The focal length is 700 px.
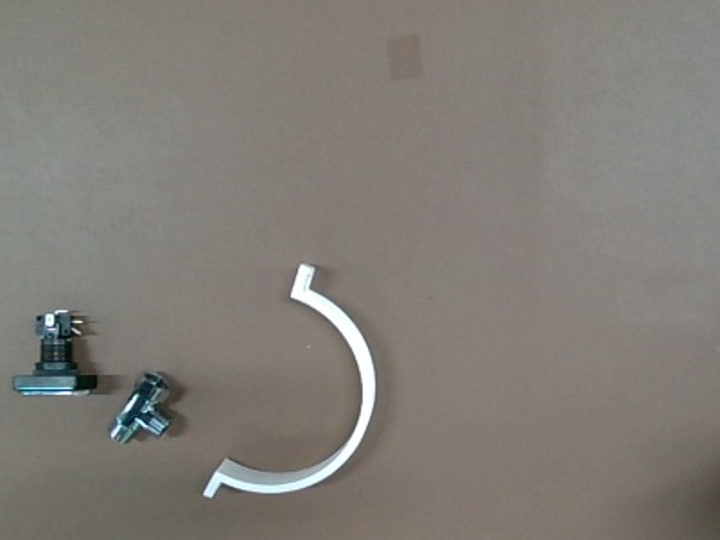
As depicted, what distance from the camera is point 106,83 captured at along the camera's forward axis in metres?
0.54

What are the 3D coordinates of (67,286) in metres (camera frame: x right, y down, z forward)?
(-0.227, 0.014, 0.553)

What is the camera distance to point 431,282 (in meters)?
0.52

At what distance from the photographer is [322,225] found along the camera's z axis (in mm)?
529

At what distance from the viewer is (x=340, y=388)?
0.53m

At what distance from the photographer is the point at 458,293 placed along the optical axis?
51.9cm

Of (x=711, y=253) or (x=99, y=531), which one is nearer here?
(x=711, y=253)

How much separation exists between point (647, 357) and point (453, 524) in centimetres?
19.6

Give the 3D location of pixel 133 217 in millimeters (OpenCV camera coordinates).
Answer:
(-171, -38, 545)

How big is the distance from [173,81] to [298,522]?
1.150 feet

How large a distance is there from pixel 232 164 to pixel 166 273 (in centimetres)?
9.8

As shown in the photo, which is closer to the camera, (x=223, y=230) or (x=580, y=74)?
(x=580, y=74)

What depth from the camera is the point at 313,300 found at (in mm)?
513

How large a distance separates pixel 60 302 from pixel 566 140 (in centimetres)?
40.4

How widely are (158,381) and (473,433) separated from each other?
0.25 meters

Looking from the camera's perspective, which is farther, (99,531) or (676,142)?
(99,531)

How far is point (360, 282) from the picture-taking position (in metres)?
0.53

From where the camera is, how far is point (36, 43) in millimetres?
548

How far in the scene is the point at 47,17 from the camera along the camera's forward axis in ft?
1.79

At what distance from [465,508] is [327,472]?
0.11m

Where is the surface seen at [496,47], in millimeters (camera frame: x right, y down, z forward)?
(98, -158, 509)
